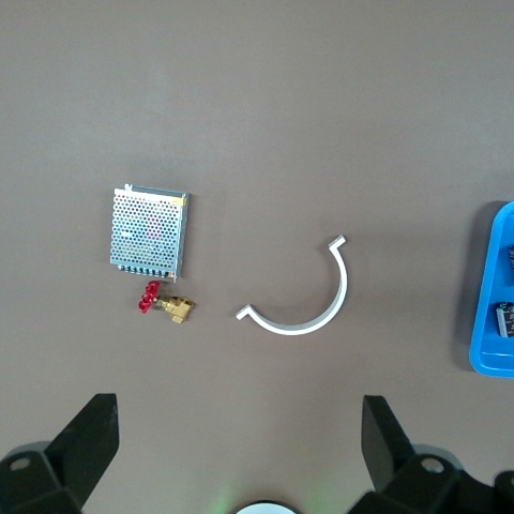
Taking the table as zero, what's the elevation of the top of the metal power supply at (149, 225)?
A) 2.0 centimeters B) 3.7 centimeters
B
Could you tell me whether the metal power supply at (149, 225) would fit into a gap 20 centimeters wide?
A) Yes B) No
A
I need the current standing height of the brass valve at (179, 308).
2.4 centimeters
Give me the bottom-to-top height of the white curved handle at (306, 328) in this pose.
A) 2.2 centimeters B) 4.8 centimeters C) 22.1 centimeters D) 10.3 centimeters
A
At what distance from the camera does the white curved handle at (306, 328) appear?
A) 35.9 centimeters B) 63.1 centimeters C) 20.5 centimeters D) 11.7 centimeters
B
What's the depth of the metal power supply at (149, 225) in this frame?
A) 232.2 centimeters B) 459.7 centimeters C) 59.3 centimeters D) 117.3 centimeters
C
